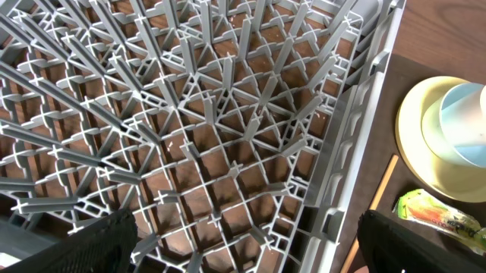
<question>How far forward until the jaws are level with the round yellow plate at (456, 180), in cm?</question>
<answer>21.7</answer>
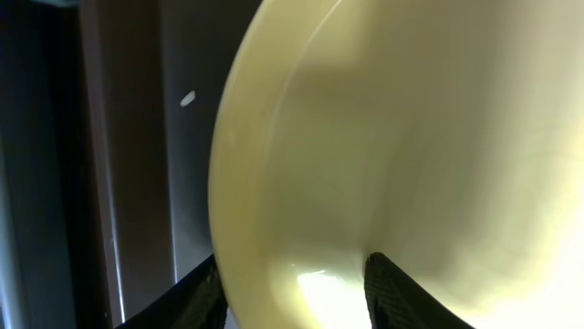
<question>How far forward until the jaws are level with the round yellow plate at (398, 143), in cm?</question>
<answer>0.7</answer>
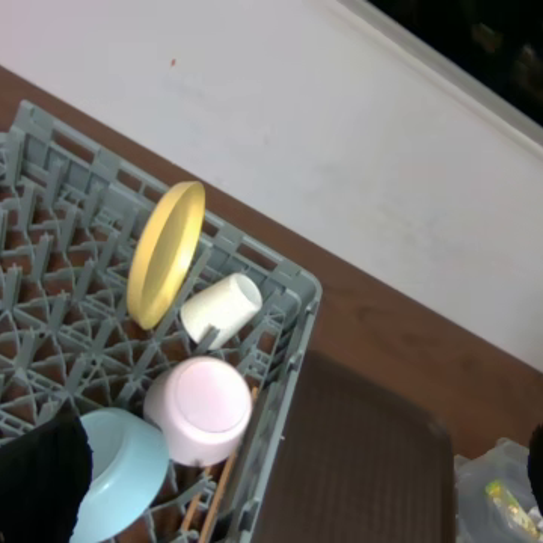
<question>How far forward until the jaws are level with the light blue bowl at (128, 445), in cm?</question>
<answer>24.6</answer>
